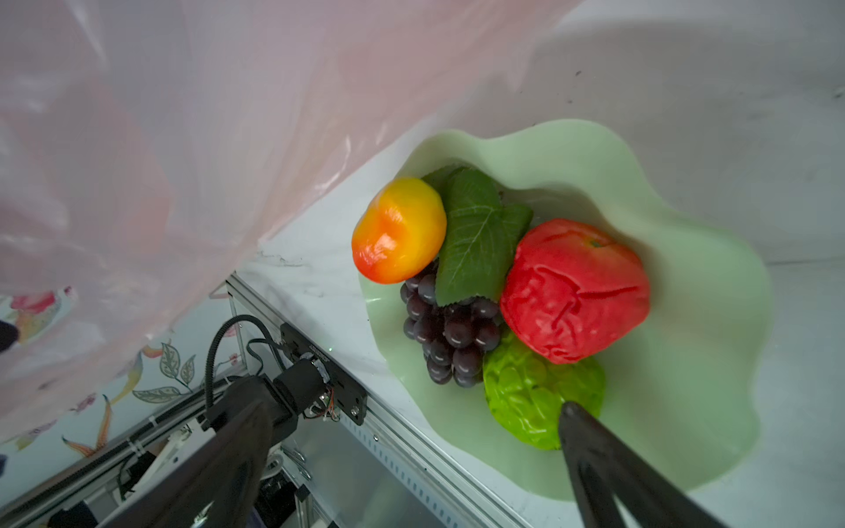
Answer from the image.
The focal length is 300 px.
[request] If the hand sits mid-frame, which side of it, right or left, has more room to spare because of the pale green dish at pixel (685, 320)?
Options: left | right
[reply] left
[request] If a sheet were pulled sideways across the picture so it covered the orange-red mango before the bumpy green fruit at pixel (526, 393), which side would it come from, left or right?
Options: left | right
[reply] left
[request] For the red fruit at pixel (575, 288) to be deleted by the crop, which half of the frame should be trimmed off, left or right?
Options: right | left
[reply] right
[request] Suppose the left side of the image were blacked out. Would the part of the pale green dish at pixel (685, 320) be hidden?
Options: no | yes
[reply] no
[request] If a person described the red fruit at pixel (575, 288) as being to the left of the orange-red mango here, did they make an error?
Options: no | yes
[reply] yes
